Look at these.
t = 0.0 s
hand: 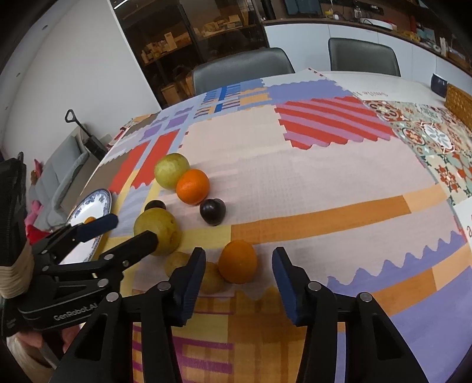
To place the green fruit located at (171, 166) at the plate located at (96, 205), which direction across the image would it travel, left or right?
Left.
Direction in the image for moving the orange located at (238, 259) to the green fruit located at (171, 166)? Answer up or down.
Up.
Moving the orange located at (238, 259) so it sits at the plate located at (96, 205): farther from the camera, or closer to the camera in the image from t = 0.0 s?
Farther.
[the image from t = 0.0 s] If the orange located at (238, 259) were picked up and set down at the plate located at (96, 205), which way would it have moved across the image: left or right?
Left.
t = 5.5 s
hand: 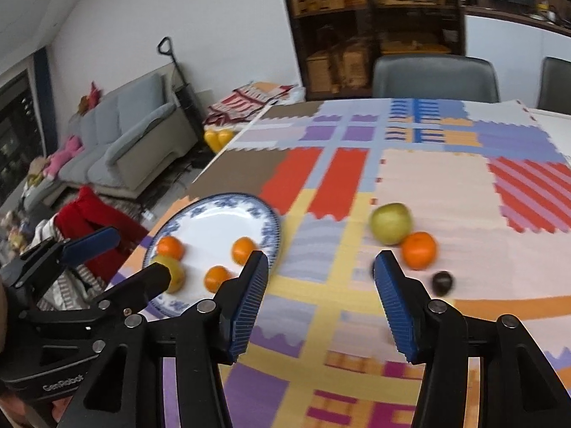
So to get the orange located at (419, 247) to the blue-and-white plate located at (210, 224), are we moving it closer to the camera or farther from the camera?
Farther.
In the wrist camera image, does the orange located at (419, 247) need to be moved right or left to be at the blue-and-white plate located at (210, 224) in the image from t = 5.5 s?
Left.
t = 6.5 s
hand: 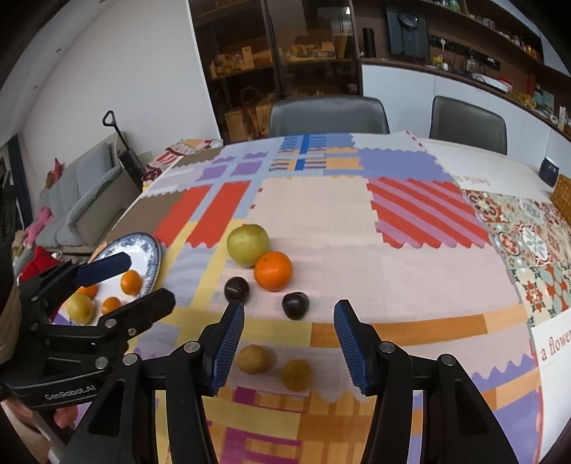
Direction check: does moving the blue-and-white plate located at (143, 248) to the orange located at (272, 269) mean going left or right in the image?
Right.
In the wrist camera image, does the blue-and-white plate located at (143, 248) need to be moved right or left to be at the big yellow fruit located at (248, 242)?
Right.
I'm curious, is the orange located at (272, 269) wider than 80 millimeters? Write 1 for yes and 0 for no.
0
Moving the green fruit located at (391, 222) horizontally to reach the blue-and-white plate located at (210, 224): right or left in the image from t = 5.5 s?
Left.
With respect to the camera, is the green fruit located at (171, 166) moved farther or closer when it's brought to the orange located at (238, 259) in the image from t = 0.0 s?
Closer.
